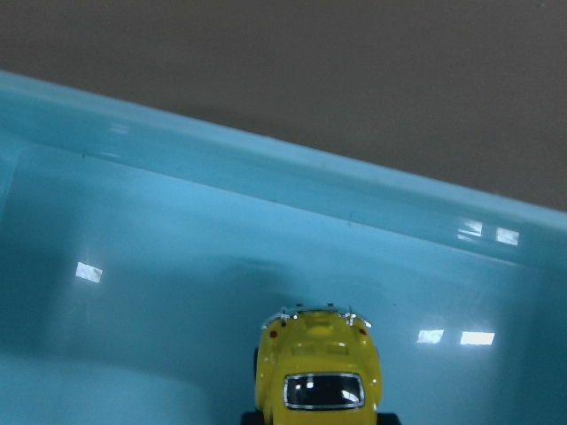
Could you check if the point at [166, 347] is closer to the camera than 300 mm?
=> yes
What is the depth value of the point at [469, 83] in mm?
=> Estimated at 206 mm.
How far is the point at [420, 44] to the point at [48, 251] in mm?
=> Somewhere around 211 mm.
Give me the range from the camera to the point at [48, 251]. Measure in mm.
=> I'd estimate 197 mm.
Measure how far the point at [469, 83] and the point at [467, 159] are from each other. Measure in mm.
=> Best guess: 39 mm.
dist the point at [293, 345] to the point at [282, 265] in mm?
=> About 67 mm apart.
